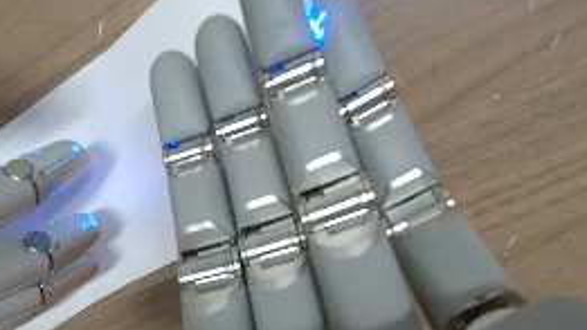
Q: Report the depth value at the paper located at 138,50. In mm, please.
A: 198 millimetres.
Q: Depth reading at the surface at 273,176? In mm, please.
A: 118 millimetres.
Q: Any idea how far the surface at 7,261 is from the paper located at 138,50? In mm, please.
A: 90 millimetres.
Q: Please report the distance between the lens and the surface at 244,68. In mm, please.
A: 131 millimetres.
